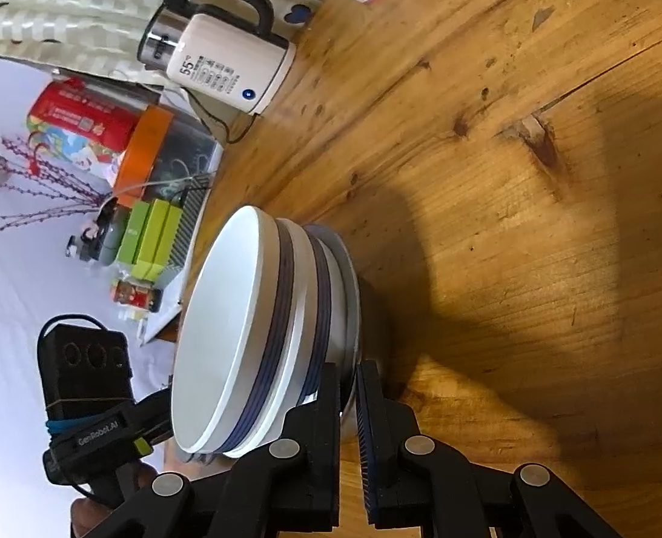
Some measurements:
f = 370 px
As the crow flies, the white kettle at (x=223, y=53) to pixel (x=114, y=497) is fifty-seven centimetres.
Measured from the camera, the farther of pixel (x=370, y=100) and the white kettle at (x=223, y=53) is the white kettle at (x=223, y=53).
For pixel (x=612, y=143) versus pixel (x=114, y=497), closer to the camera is pixel (x=612, y=143).
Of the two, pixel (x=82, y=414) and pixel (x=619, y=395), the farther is pixel (x=82, y=414).
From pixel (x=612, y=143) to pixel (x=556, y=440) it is ten centimetres.
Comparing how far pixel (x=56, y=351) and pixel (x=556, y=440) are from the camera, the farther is pixel (x=56, y=351).
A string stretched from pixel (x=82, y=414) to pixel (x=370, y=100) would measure thirty-two centimetres.
